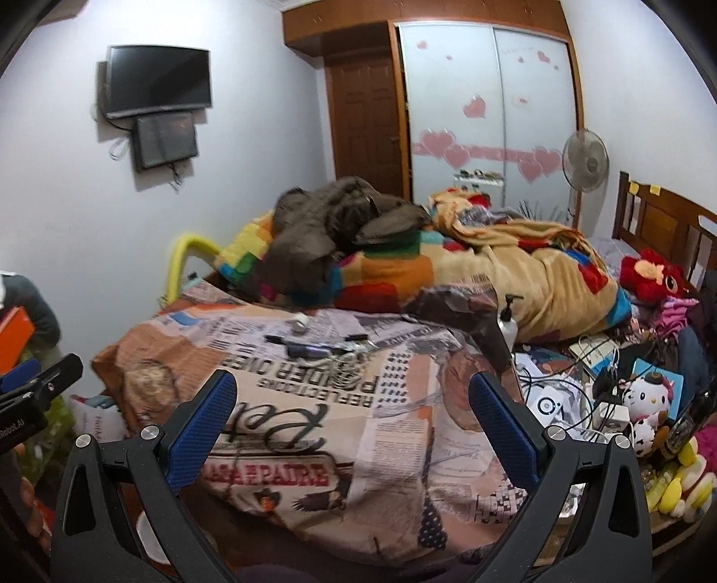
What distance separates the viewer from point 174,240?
1310 millimetres

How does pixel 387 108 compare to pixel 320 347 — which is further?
pixel 387 108

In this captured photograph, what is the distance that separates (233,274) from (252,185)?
1235mm

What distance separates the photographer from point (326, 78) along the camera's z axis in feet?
7.703

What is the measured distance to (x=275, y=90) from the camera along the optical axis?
1.832 m

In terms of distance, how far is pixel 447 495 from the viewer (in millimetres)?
297

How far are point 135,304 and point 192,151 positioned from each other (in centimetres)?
89.0

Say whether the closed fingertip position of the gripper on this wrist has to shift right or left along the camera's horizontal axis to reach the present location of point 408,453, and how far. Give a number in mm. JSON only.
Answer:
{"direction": "right", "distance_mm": 79}

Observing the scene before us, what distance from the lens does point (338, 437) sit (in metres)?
0.367

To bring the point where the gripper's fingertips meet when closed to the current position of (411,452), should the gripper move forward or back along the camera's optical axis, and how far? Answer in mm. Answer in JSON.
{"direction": "forward", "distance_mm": 202}

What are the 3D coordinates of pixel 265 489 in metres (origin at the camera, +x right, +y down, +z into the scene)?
(-0.137, 0.312, 0.355)

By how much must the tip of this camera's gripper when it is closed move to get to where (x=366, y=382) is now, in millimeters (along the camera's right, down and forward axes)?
(27, 110, 329)

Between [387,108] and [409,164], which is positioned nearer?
[409,164]

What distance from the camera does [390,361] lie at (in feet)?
1.622

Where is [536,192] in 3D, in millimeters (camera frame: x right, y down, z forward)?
(1516, -846, 1754)

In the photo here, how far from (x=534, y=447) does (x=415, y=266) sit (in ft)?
2.119

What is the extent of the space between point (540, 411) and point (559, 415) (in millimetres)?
49

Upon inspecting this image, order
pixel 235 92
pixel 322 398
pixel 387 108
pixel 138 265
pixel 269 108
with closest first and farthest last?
pixel 322 398
pixel 138 265
pixel 235 92
pixel 269 108
pixel 387 108

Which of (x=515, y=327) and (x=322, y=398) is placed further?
(x=515, y=327)

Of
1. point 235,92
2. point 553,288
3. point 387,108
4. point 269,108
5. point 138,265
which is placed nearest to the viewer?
point 553,288

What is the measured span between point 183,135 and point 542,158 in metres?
2.505

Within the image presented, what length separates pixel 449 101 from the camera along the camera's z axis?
5.433 feet

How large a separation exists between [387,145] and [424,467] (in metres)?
2.911

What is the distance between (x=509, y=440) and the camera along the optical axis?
7.7 cm

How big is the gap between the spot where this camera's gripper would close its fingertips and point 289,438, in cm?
31.3

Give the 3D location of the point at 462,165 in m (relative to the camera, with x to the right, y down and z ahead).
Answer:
(0.892, -1.045, 1.891)

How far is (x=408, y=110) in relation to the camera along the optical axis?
1.814 meters
